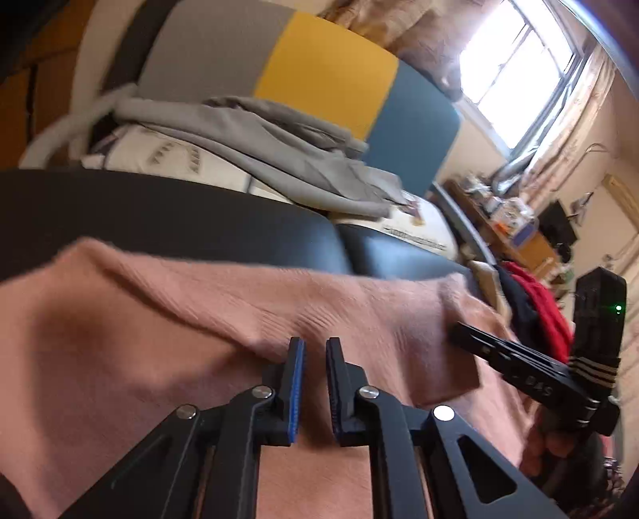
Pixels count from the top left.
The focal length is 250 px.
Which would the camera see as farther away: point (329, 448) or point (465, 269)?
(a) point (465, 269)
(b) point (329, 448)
a
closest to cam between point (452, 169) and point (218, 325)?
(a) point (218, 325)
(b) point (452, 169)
a
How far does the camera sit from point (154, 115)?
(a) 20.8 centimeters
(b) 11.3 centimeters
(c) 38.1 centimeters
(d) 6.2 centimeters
c
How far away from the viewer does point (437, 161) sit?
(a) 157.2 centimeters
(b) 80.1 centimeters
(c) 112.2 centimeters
b
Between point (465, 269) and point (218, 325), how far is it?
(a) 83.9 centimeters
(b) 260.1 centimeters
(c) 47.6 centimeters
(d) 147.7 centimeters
c
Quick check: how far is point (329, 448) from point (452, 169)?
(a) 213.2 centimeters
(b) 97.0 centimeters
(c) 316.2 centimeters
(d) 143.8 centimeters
d
